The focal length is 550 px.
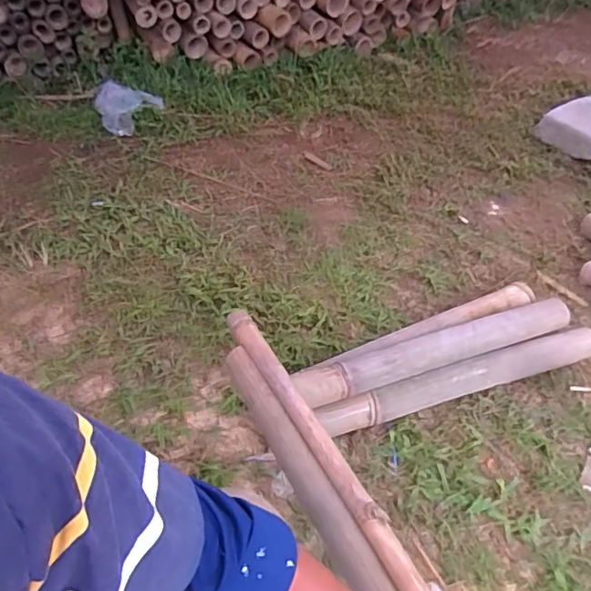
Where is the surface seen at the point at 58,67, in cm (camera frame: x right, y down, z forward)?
(-76.3, -73.5, 174.1)

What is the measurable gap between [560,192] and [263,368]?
1174mm

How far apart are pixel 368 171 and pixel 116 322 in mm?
827

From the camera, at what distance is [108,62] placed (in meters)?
1.790

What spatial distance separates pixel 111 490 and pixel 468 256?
118.3 centimetres

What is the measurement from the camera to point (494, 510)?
3.021ft

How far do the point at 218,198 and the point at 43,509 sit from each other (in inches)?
48.35

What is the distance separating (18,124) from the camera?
1.564 m

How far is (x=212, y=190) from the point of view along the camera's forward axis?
1.445 metres

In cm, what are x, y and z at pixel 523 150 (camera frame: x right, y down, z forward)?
(68.0, -43.2, 169.1)

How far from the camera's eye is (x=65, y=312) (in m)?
1.147

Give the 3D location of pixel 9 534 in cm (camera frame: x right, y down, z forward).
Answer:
(-12.6, 10.5, 23.3)

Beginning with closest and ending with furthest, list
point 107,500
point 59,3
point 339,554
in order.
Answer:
point 107,500, point 339,554, point 59,3

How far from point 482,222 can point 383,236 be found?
0.277 metres

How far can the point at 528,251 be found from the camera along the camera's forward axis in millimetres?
1376

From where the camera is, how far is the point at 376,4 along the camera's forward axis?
2062 mm

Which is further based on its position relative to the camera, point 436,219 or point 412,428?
point 436,219

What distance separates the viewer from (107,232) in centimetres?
130.2

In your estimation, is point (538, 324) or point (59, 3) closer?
point (538, 324)

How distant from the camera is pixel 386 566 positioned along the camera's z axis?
0.593 meters

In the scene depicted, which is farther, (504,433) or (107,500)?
(504,433)

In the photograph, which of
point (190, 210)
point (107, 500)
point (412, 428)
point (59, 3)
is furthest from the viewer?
point (59, 3)

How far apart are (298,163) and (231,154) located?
0.192 metres
